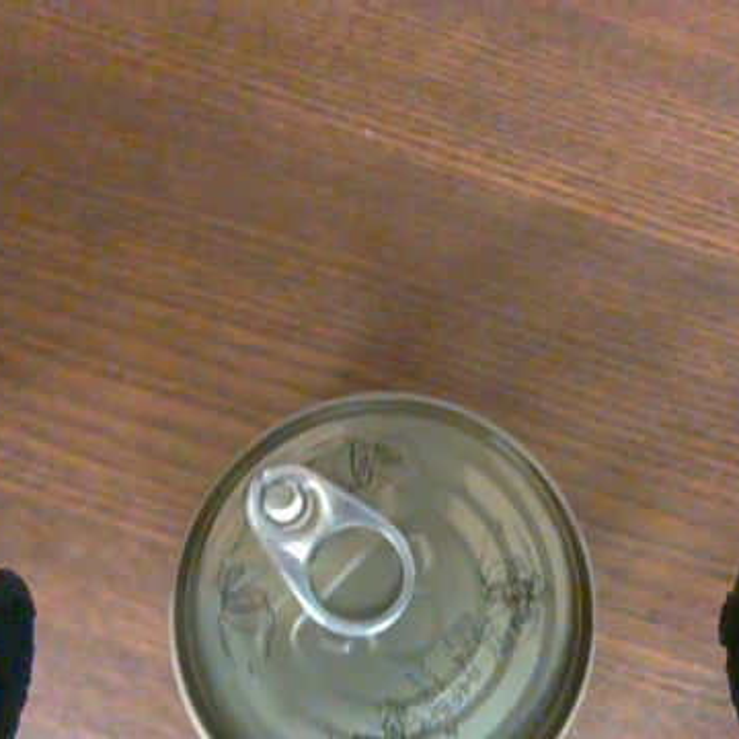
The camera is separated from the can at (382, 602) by 121 millimetres.
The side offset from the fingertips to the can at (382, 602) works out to 2 millimetres to the left.
